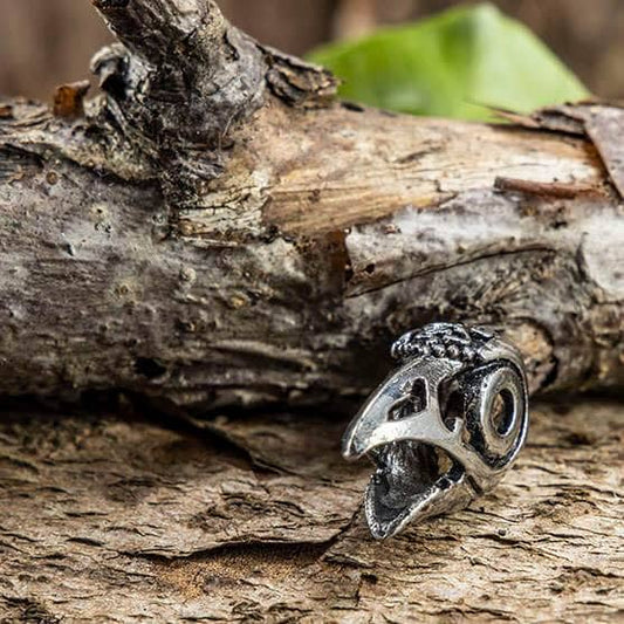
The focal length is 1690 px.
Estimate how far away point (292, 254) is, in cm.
14.7
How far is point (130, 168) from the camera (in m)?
0.14
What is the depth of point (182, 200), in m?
0.14
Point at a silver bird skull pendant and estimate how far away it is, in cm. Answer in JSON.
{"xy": [439, 424], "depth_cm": 13.5}
